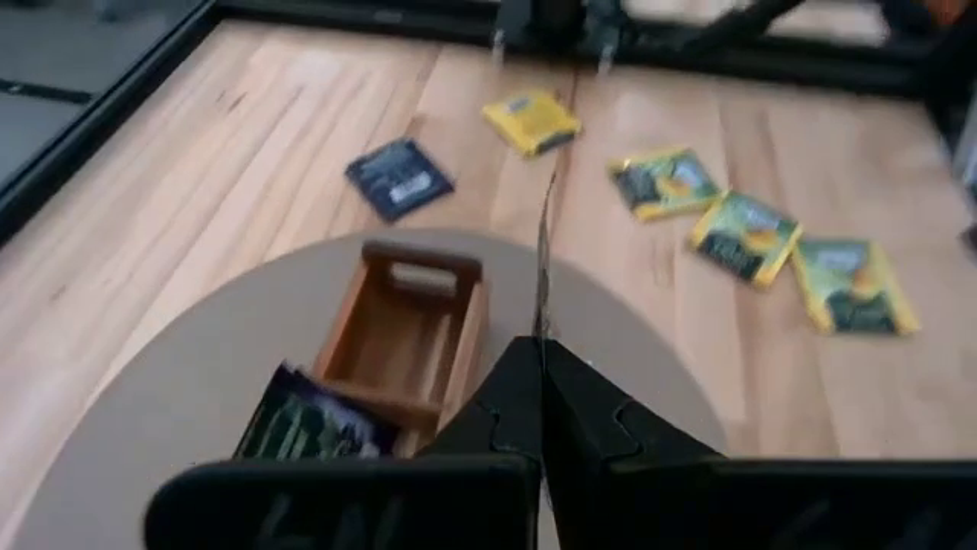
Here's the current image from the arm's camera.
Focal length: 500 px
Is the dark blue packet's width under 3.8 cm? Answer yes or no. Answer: No.
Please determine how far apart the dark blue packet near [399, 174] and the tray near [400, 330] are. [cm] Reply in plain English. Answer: Around 14.6 cm, point to point.
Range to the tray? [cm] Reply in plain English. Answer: It's roughly 31.2 cm from the lens.
